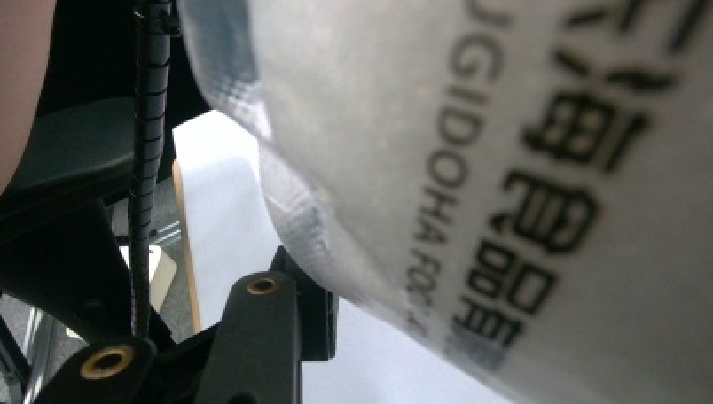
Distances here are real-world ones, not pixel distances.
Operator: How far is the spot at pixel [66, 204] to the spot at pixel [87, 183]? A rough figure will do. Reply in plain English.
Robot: Looks like 2 cm.
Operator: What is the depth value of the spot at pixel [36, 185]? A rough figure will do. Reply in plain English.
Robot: It's roughly 21 cm from the lens.
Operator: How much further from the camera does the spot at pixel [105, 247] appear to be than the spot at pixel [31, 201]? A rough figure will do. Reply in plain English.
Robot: My estimate is 7 cm.
